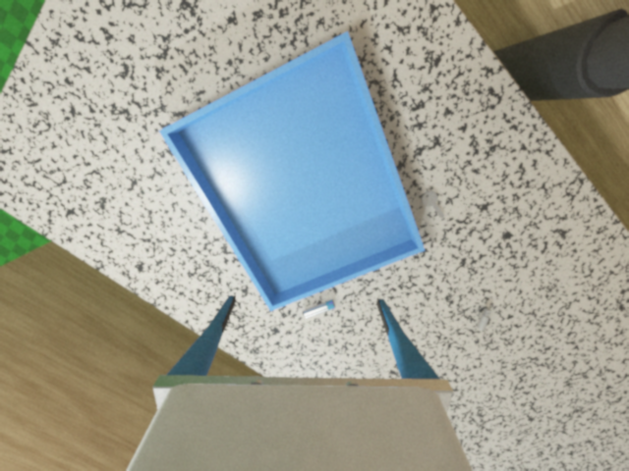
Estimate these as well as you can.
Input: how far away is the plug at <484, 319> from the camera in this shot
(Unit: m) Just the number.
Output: 0.490
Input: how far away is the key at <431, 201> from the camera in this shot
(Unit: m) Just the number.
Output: 0.421
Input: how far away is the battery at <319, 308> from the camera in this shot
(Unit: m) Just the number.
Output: 0.476
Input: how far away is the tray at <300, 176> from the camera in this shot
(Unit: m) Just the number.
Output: 0.407
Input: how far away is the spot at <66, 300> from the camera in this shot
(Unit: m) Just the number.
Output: 0.739
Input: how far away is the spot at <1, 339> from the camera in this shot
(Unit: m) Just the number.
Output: 0.597
